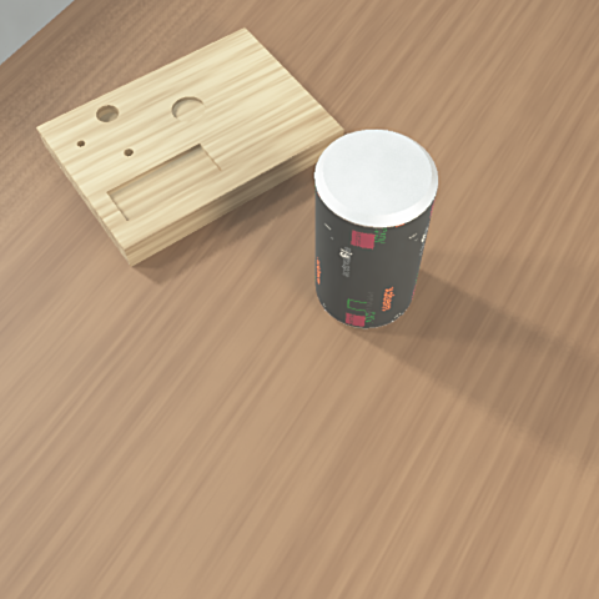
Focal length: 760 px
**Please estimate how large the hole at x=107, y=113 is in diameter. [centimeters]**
1.7

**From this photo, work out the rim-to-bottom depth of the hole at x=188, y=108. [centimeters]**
0.3

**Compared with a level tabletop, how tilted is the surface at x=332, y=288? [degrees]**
90

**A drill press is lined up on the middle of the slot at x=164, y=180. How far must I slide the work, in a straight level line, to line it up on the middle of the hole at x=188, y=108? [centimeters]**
6.8

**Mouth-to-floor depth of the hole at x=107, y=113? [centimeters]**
0.8

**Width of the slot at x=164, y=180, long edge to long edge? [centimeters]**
3.0

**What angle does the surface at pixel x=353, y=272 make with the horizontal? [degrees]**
90

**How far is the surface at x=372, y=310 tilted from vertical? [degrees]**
0

